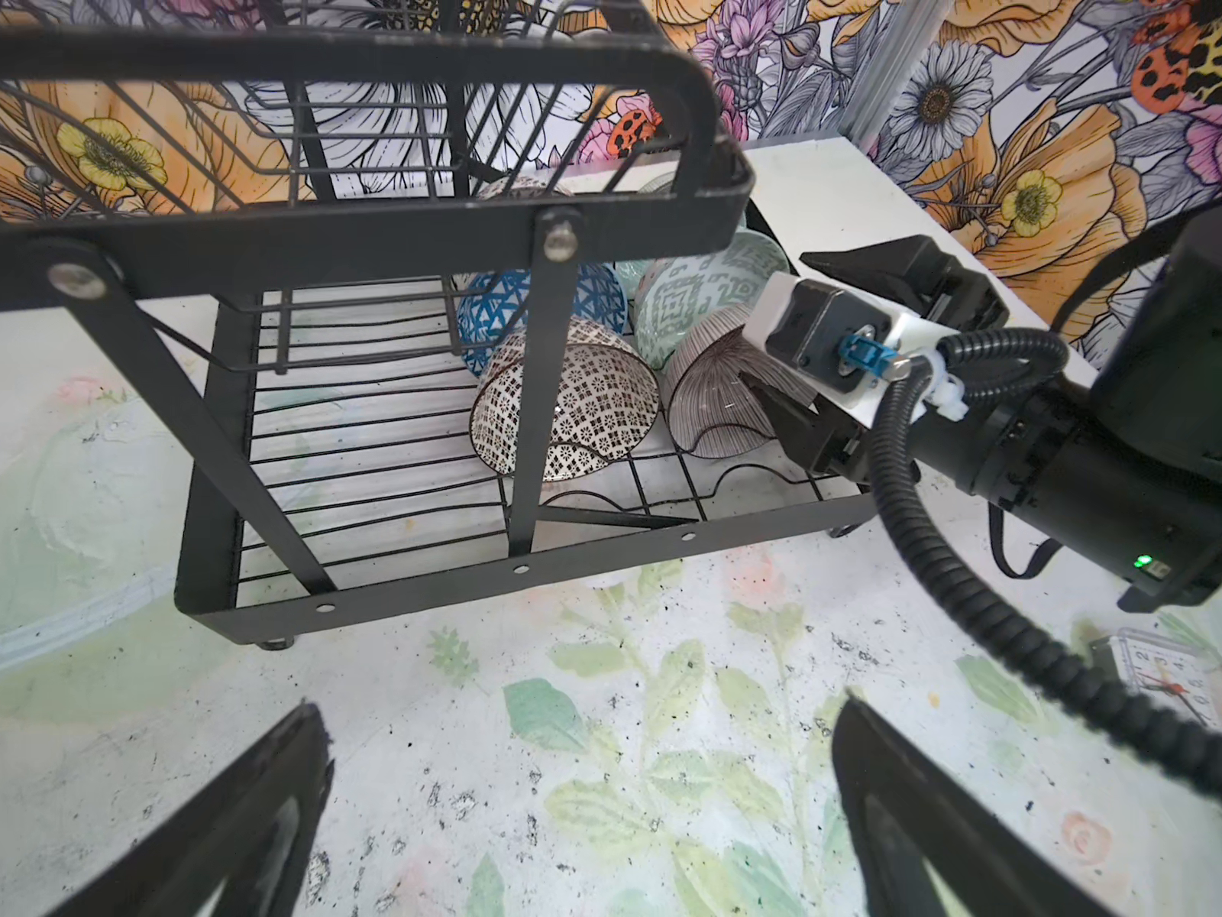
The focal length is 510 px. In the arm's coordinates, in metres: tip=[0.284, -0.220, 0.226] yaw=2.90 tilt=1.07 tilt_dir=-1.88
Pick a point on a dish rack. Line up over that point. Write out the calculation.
Dish rack: at (303, 212)
Where the gripper would land: (525, 794)
Error right in the picture ≈ -0.062 m
Error up in the picture ≈ 0.085 m
Picture right, in the arm's axes = (cos(yaw), sin(yaw)) = (cos(2.90), sin(2.90)) = (-0.971, 0.239)
Picture up, in the arm's axes = (-sin(yaw), cos(yaw)) = (-0.239, -0.971)
Move = error right × picture right + error up × picture up = -0.062 × (-0.971, 0.239) + 0.085 × (-0.239, -0.971) = (0.040, -0.097) m
Goal = tip + move = (0.284, -0.220) + (0.040, -0.097) = (0.324, -0.317) m
Distance to move = √(0.040² + (-0.097)²) = 0.105 m
Lined up already (within 0.02 m)? 0.105 ≥ 0.02, so no
